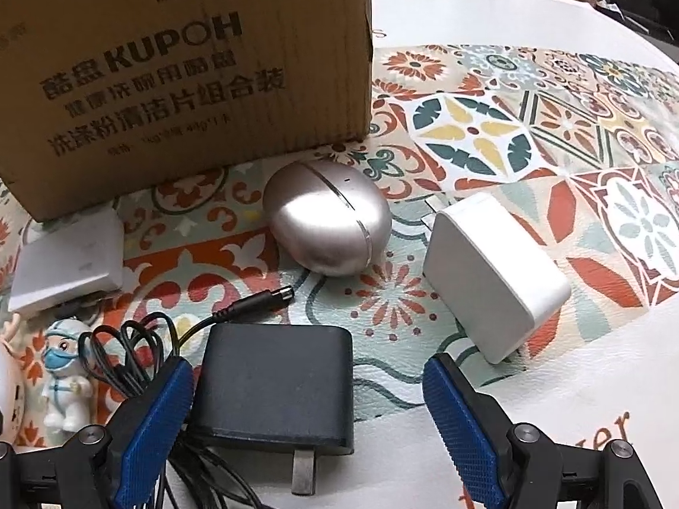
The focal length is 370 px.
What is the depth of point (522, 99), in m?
0.23
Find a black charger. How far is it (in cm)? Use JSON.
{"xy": [276, 388], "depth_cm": 10.7}
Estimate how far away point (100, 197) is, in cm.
19.9
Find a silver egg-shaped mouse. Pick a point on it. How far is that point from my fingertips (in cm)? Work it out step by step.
Where the fingertips would meet: at (309, 364), depth ≈ 12.9 cm
Silver egg-shaped mouse: at (325, 211), depth ≈ 14.5 cm
Ahead = object depth - fingertip depth = 14.5 - 12.9 = 1.6 cm
Right of the fingertips ≈ 0.6 cm
Down from the fingertips ≈ -5.7 cm
Distance = √(ahead² + right² + down²) = √(1.6² + 0.6² + (-5.7)²) = 6.0 cm
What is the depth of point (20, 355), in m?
0.15
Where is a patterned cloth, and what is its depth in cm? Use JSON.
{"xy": [573, 171], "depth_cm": 18.2}
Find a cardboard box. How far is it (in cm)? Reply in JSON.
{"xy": [200, 35], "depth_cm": 13.3}
